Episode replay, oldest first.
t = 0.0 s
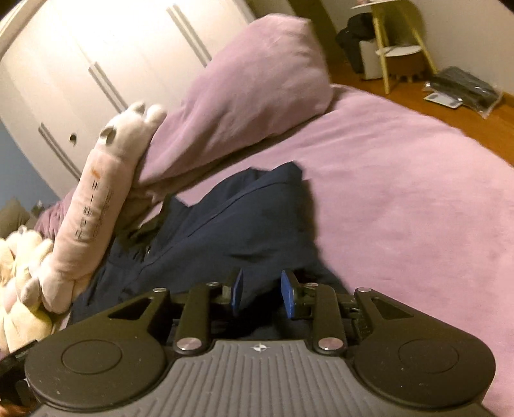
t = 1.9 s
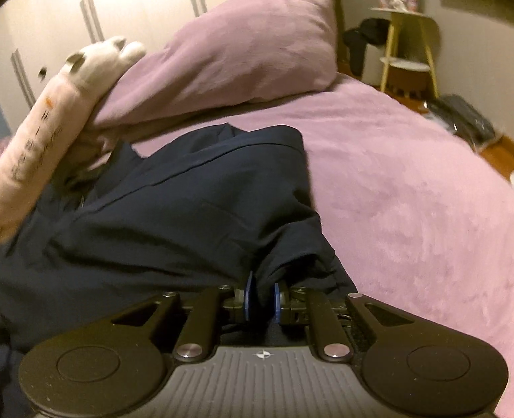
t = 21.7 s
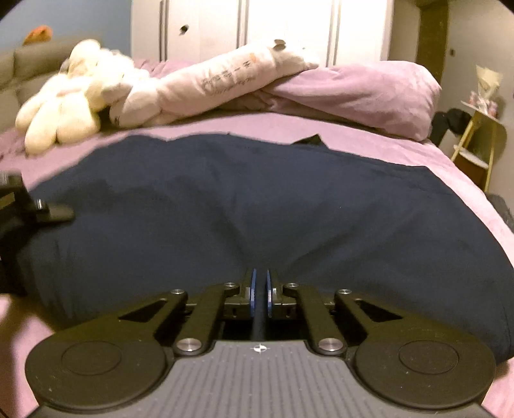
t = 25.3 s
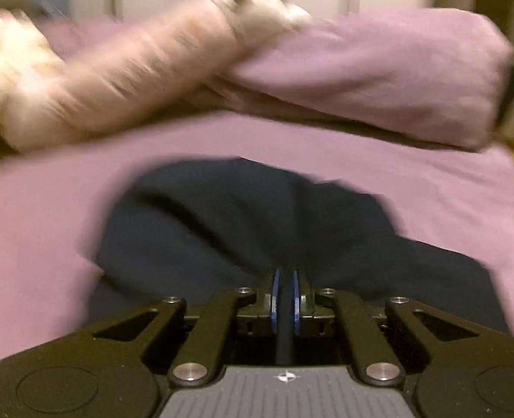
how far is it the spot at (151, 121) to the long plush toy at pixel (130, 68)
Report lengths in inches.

Best guess: 4.8 inches.

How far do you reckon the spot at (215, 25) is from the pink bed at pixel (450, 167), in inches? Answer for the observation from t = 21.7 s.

Best guess: 86.0 inches.

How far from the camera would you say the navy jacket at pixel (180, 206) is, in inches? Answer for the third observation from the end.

Depth: 6.2 inches.

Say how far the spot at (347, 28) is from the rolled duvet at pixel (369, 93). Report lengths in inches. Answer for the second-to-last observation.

I'd say 65.0 inches.

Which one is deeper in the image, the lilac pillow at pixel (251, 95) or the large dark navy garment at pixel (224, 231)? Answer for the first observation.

Looks like the lilac pillow.

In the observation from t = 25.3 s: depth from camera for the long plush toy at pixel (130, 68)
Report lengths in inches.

About 19.8 inches.

